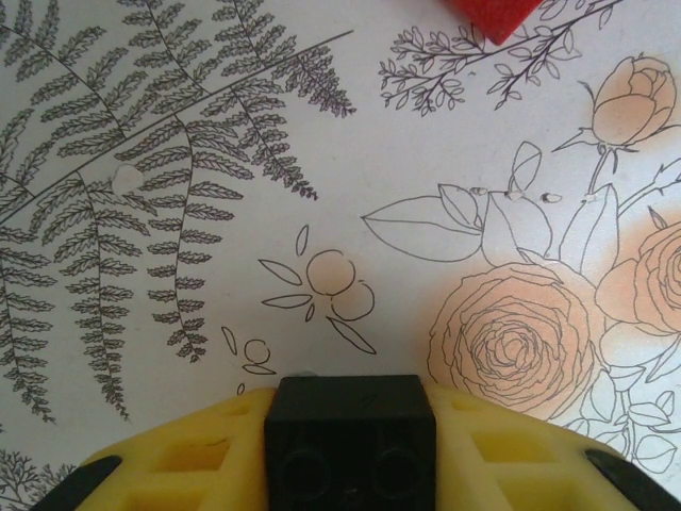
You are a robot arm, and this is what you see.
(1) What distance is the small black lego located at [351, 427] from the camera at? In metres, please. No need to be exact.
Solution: 0.08
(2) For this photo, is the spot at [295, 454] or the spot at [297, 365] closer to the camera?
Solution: spot at [295, 454]
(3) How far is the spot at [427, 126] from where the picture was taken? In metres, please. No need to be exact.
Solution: 0.09
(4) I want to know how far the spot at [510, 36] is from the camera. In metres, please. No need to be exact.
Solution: 0.08
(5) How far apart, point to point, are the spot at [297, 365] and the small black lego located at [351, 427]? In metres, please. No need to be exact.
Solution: 0.02
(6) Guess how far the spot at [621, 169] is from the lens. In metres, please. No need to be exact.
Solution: 0.09
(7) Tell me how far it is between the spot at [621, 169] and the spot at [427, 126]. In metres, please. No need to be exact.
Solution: 0.04
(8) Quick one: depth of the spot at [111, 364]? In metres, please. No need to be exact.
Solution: 0.09
